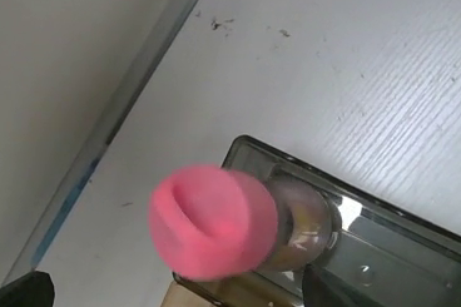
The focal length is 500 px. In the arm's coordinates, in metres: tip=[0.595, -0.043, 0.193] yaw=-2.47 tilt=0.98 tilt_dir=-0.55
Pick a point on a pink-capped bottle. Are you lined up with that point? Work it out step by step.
Pink-capped bottle: at (221, 223)
Going straight down, the gripper lands at: (213, 272)
Error right in the picture ≈ 0.005 m
Error up in the picture ≈ 0.016 m
Picture right, in the arm's axes = (cos(yaw), sin(yaw)) = (cos(-2.47), sin(-2.47)) = (-0.783, -0.622)
Picture up, in the arm's axes = (-sin(yaw), cos(yaw)) = (0.622, -0.783)
Move = error right × picture right + error up × picture up = 0.005 × (-0.783, -0.622) + 0.016 × (0.622, -0.783) = (0.006, -0.016) m
Goal = tip + move = (0.595, -0.043) + (0.006, -0.016) = (0.601, -0.059) m
Distance to move = √(0.006² + (-0.016)²) = 0.017 m
Lined up (within 0.02 m)? 0.017 < 0.02, so yes
